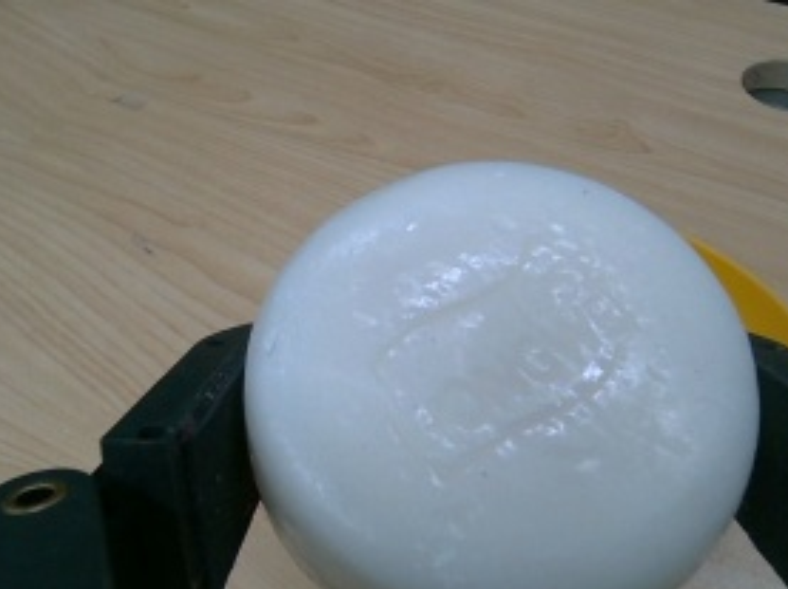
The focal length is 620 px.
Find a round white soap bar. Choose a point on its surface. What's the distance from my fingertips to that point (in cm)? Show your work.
Where the fingertips would meet: at (480, 377), depth ≈ 11.2 cm
Round white soap bar: at (502, 394), depth ≈ 7.2 cm
Ahead = object depth - fingertip depth = 7.2 - 11.2 = -4.0 cm
Right of the fingertips ≈ -0.1 cm
Down from the fingertips ≈ 0.0 cm
Distance = √(ahead² + right² + down²) = √((-4.0)² + (-0.1)² + 0.0²) = 4.0 cm
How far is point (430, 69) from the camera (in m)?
0.358
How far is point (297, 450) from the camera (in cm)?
7.2
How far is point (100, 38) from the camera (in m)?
0.402
